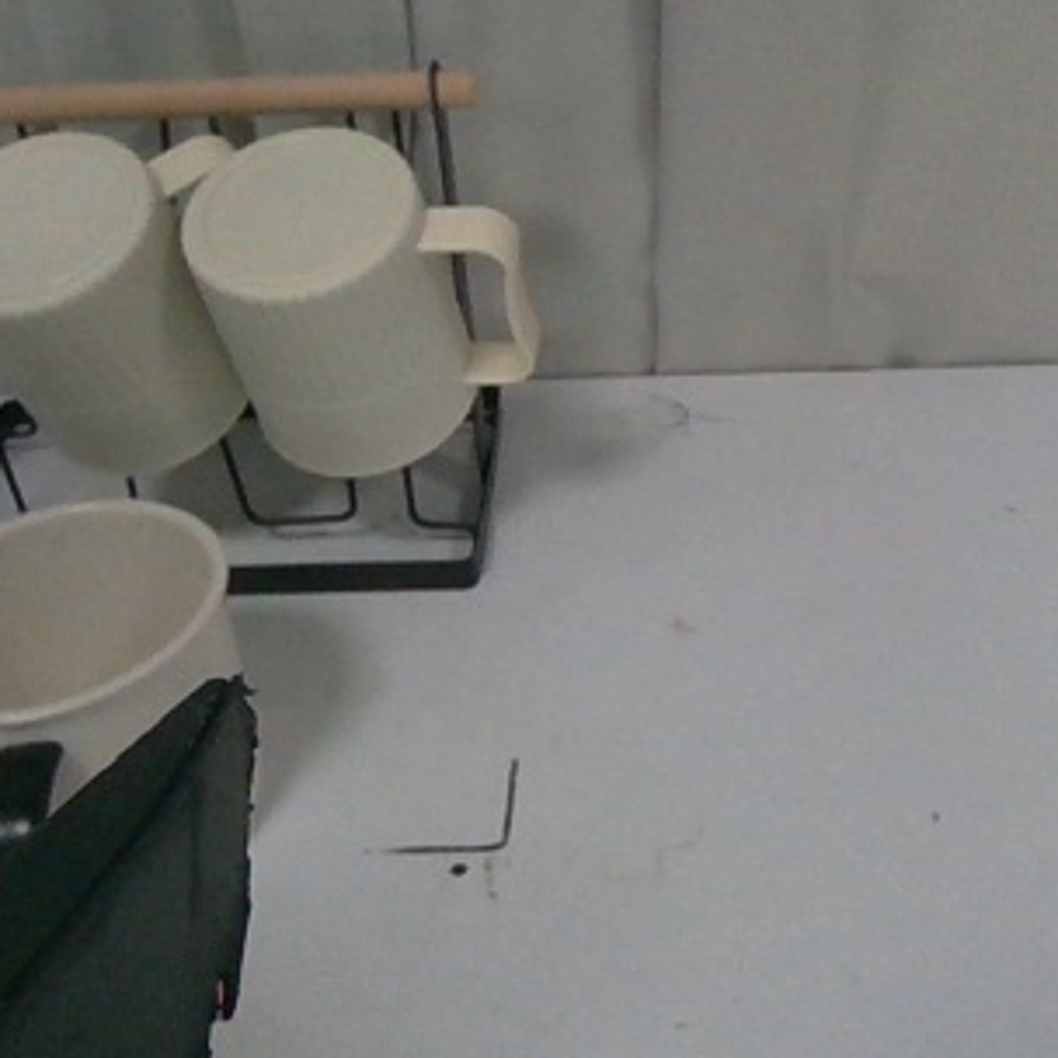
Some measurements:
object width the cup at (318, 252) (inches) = 4
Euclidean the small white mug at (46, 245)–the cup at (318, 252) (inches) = 3
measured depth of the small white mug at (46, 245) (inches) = 17
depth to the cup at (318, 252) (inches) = 17
